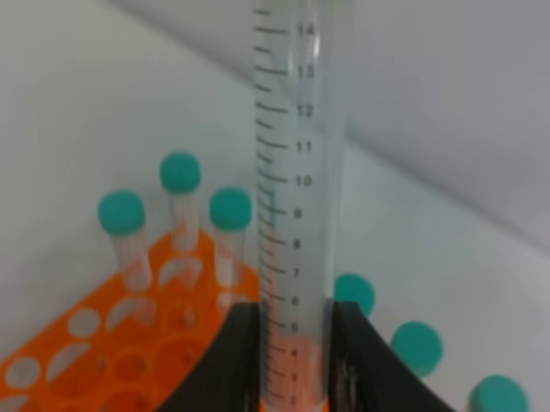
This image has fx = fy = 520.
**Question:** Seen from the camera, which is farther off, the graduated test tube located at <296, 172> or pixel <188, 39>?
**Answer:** Pixel <188, 39>.

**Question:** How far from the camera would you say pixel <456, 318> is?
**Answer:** 39.2 centimeters.

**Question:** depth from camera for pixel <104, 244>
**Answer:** 38.6 centimeters.

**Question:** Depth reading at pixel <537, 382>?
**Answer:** 9.3 centimeters.

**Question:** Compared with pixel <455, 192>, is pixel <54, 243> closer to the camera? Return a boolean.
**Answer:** True

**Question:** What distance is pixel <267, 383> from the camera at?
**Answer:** 11.0 centimeters.

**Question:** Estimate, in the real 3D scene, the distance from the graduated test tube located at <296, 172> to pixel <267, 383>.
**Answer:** 4.7 centimeters.

